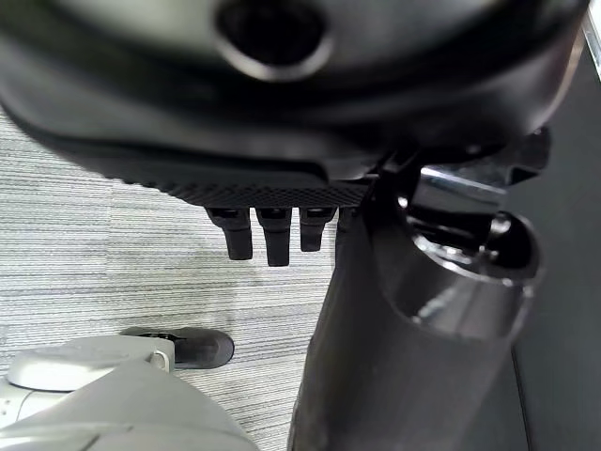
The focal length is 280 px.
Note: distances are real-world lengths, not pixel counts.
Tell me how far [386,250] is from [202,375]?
594 millimetres

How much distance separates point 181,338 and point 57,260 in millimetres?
263

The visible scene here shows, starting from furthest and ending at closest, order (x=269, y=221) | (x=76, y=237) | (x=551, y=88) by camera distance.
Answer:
(x=76, y=237) → (x=269, y=221) → (x=551, y=88)

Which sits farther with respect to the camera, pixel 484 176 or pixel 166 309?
pixel 166 309

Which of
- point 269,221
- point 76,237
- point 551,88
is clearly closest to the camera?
point 551,88

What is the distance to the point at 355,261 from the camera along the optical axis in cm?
7.5

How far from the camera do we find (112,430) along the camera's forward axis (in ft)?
0.33

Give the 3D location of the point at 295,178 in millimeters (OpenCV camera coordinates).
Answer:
(-4, -14, 67)

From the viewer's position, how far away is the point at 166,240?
552 mm

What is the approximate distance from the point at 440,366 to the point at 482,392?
1.8 centimetres

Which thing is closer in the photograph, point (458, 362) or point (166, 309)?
point (458, 362)

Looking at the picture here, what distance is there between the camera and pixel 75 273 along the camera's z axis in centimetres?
50.8

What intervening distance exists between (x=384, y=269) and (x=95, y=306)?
2.016 ft

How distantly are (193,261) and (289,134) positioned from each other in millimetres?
560

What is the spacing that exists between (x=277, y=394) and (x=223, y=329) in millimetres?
174

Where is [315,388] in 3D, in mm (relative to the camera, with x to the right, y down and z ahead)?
(1, 49, 92)

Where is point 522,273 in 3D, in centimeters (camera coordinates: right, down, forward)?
(4.4, 0.8, 6.0)

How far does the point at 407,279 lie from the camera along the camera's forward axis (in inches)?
2.52

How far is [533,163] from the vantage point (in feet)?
0.22

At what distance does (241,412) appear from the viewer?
560mm

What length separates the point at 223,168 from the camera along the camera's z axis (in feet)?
0.21

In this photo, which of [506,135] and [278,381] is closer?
[506,135]

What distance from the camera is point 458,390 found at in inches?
2.78
